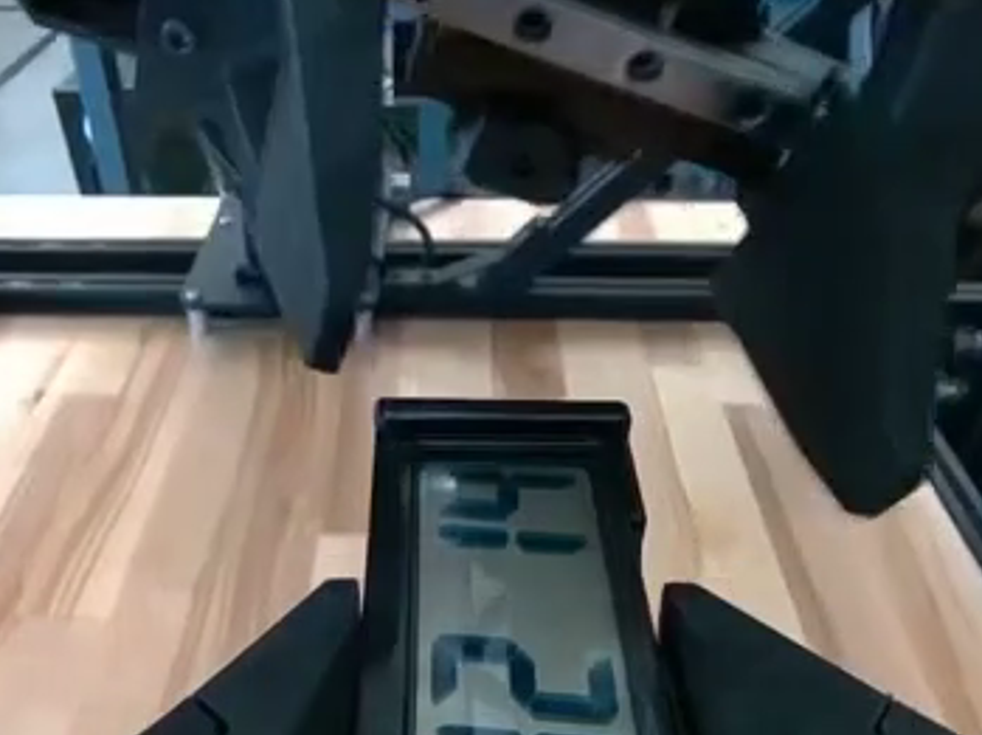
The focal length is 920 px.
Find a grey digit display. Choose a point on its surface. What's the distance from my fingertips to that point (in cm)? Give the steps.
Where the fingertips would meet: pixel (507, 642), depth ≈ 11.0 cm
Grey digit display: pixel (519, 674), depth ≈ 9.3 cm
Forward = object depth - fingertip depth = 9.3 - 11.0 = -1.7 cm
Right of the fingertips ≈ 0.0 cm
Down from the fingertips ≈ 0.0 cm
Total distance = √(forward² + right² + down²) = √((-1.7)² + 0.0² + 0.0²) = 1.7 cm
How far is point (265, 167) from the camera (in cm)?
11.8
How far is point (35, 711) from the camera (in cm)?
37.3
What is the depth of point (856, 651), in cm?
39.8
